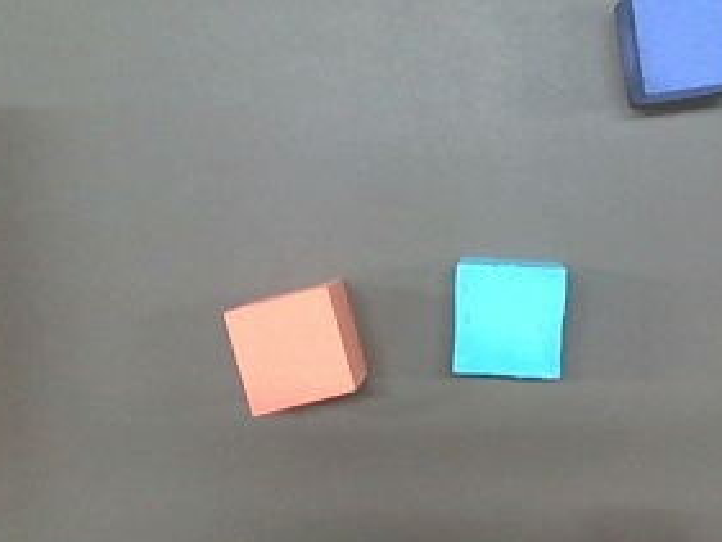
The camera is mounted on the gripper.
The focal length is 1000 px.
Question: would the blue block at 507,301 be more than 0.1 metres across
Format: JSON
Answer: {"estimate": false}

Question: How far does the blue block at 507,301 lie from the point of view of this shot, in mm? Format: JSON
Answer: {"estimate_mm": 540}

